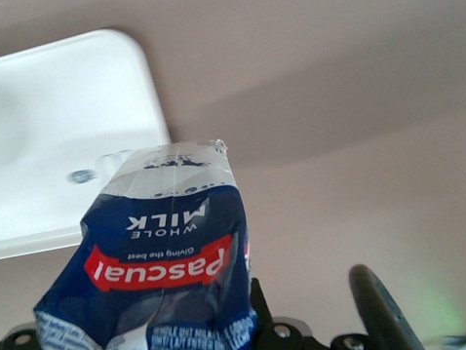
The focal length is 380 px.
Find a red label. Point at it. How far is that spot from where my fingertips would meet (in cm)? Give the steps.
Where the fingertips would meet: at (166, 293), depth ≈ 16.4 cm
Red label: at (109, 274), depth ≈ 13.2 cm
Ahead = object depth − fingertip depth = 13.2 − 16.4 = -3.2 cm
Right of the fingertips ≈ -1.8 cm
Down from the fingertips ≈ -1.9 cm
Total distance = √(ahead² + right² + down²) = √((-3.2)² + (-1.8)² + (-1.9)²) = 4.1 cm
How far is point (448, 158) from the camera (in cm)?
39.1
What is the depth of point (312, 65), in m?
0.35
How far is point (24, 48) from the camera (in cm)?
34.1
